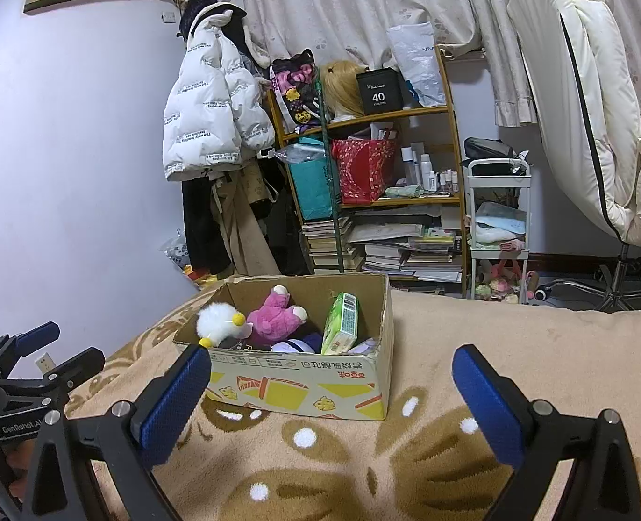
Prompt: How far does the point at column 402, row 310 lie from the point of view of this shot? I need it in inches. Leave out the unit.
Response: 18.2

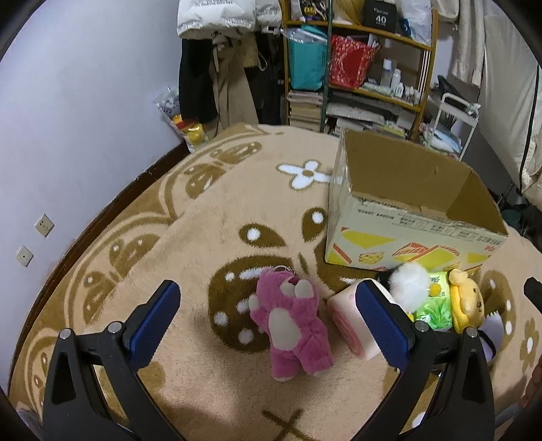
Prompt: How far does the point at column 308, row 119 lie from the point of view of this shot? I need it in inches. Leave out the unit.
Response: 37.9

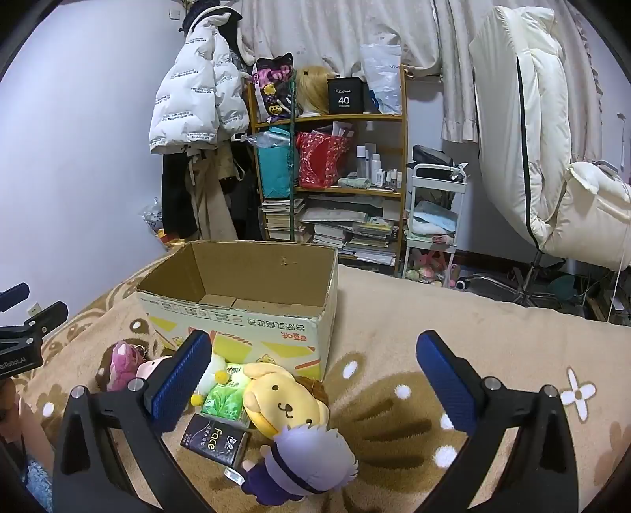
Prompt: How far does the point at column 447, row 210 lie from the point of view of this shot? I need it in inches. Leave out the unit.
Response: 35.5

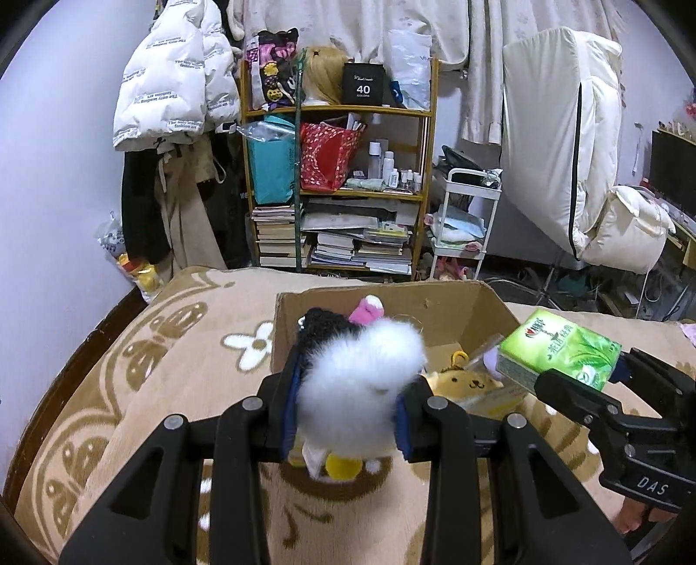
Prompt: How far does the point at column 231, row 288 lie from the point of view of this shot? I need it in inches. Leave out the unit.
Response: 18.3

